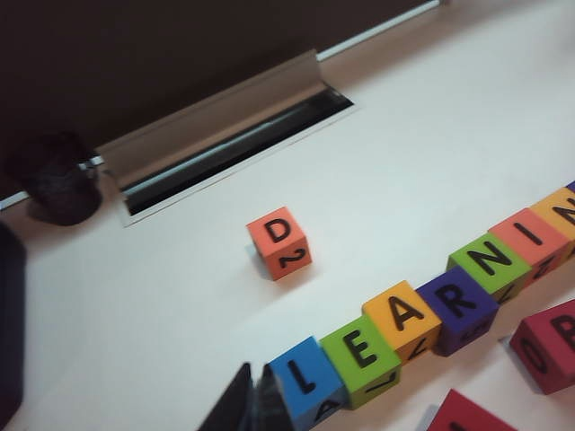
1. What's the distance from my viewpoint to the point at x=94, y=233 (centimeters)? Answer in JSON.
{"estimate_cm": 55.1}
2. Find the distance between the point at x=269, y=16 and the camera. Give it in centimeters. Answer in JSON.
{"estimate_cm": 61.2}
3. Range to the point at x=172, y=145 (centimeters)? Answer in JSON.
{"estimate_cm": 62.6}
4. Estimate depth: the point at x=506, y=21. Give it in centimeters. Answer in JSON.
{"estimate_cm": 72.2}
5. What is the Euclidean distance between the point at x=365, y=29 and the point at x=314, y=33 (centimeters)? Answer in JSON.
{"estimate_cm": 10.8}
